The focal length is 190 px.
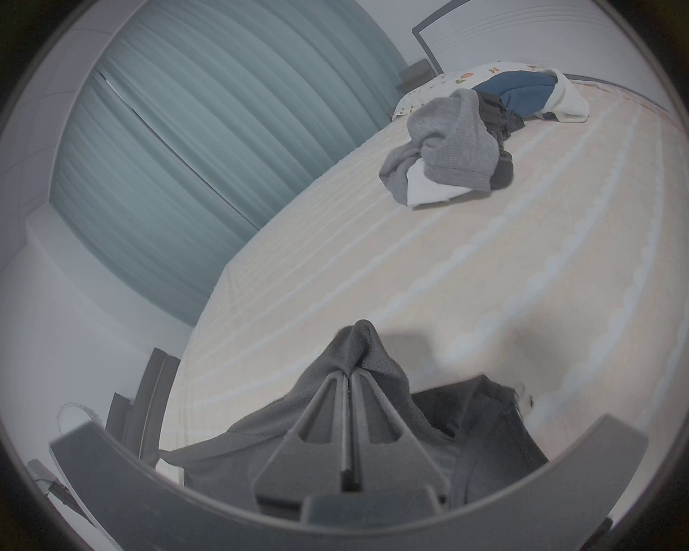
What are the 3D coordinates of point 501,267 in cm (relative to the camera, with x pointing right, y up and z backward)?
(14.7, 0.8, -14.1)

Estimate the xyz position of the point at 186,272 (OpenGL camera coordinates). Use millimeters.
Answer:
(-1529, 33, -1477)

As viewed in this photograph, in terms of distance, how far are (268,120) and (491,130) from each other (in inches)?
51.84

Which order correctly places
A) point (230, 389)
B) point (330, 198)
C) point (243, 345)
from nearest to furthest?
point (230, 389)
point (243, 345)
point (330, 198)

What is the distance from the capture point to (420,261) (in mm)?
207

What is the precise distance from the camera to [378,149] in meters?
0.628

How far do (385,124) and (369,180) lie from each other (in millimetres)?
1100

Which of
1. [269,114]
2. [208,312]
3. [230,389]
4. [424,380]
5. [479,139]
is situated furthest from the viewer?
[269,114]

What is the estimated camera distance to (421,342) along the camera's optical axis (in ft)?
0.502

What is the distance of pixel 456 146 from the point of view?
0.169 meters

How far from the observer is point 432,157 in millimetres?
194

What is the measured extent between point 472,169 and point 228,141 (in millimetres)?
1452

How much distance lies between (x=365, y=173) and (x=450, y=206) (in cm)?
38.1

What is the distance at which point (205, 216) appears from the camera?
121.6cm

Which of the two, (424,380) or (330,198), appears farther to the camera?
(330,198)

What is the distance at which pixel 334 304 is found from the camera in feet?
0.830

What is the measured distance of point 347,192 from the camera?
0.505 m

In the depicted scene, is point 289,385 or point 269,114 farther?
point 269,114

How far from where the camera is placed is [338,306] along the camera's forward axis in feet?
0.812

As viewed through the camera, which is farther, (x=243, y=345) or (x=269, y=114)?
(x=269, y=114)

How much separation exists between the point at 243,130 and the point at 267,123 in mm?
164

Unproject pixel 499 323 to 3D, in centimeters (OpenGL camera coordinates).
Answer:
(12.4, -3.8, -12.0)

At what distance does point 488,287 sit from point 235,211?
5.097 feet
